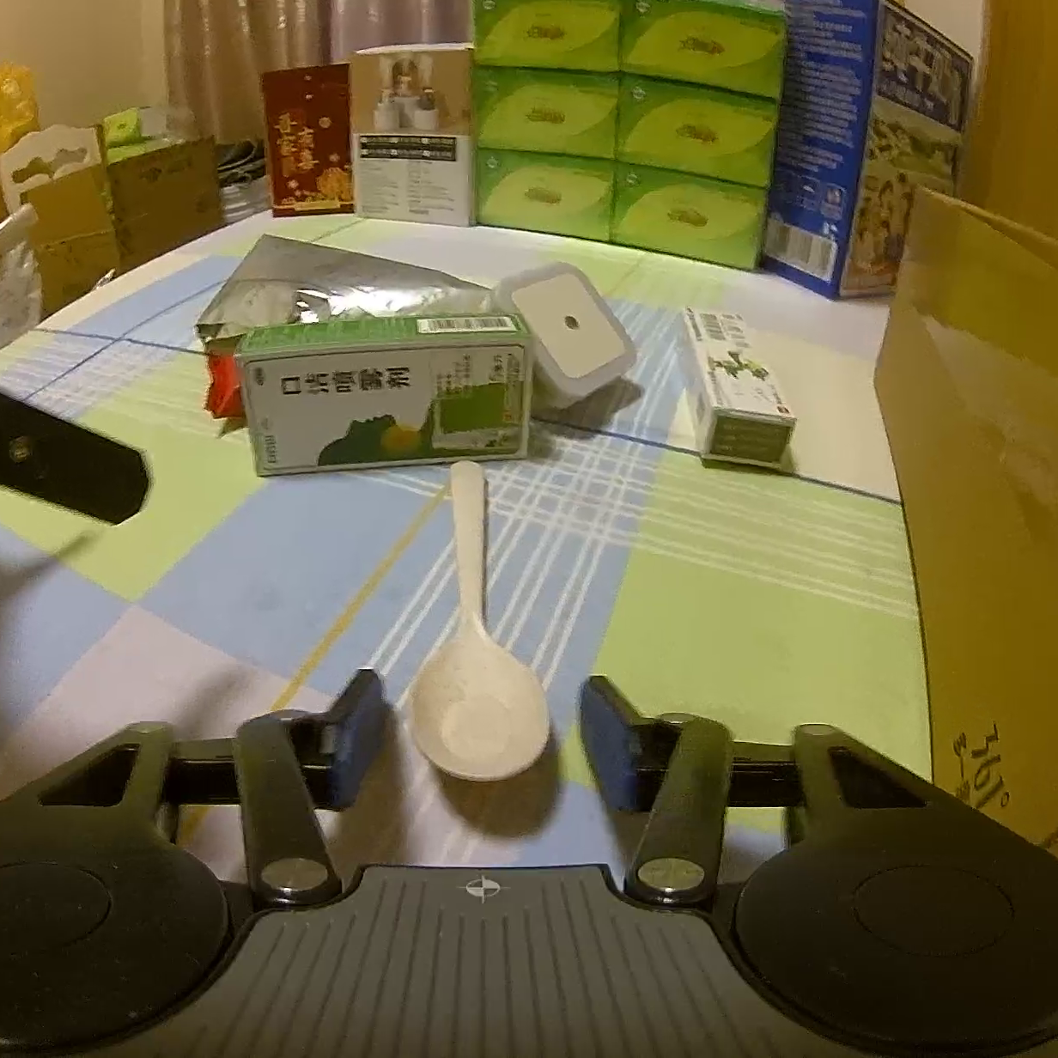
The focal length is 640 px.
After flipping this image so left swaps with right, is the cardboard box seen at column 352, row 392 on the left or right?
right
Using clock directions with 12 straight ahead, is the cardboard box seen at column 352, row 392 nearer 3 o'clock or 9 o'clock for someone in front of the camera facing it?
3 o'clock
